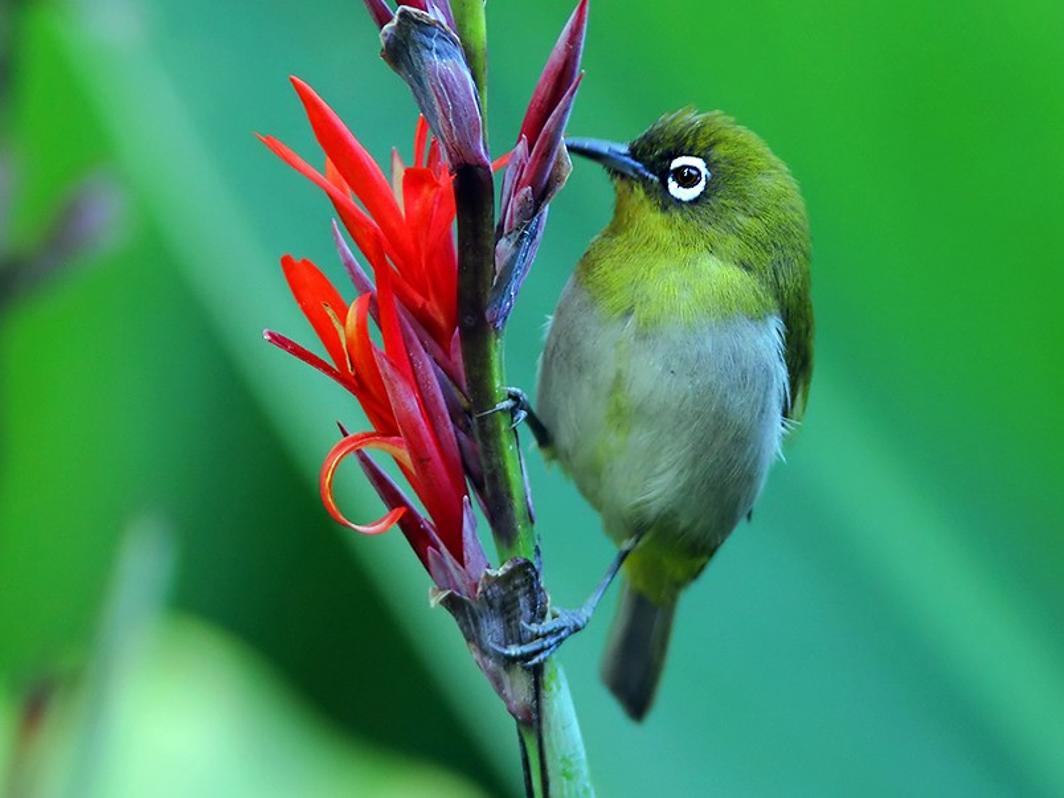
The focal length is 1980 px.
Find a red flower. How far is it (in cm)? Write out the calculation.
Position in the image: (409, 340)
Endpoints: (302, 82), (441, 586)
Size in the image = sqrt((441 - 302)^2 + (586 - 82)^2) = 523 px
Actual size ≈ 8.9 cm
Depth = focal length * actual size / size in the image = 1980 * 8.9 / 523 = 33.7 cm
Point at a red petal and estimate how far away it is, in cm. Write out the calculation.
Position in the image: (425, 457)
Endpoints: (383, 354), (459, 557)
Size in the image = sqrt((459 - 383)^2 + (557 - 354)^2) = 217 px
Actual size ≈ 3.6 cm
Depth = focal length * actual size / size in the image = 1980 * 3.6 / 217 = 32.8 cm
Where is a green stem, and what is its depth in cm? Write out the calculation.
Position in the image: (488, 365)
Endpoints: (465, 167), (510, 556)
Size in the image = sqrt((510 - 465)^2 + (556 - 167)^2) = 392 px
Actual size ≈ 6.4 cm
Depth = focal length * actual size / size in the image = 1980 * 6.4 / 392 = 32.3 cm
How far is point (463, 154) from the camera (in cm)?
31.2
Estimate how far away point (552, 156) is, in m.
0.325
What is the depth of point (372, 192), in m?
0.332
